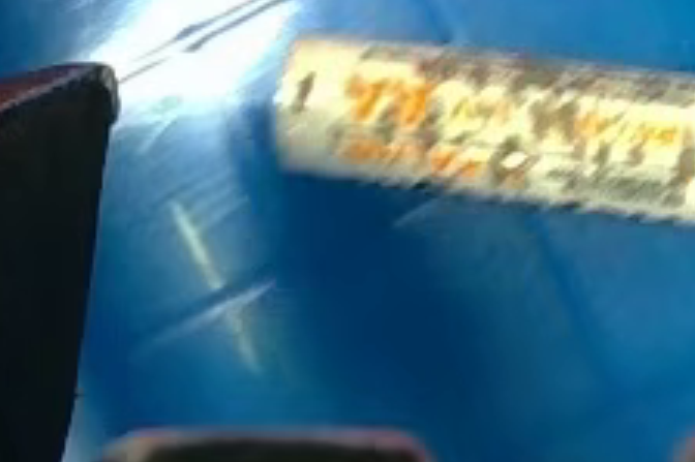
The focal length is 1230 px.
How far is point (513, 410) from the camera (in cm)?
11.2
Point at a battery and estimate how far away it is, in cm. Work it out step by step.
Position in the image: (643, 144)
Opposite edges: (523, 199), (541, 61)
Apparent size = sqrt((541 - 523)**2 + (199 - 61)**2) = 139 px
Actual size ~ 1.2 cm
Depth = focal length * actual size / apparent size = 1230 * 1.2 / 139 = 10.6 cm
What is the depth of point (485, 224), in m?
0.11
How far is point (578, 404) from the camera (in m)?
0.11
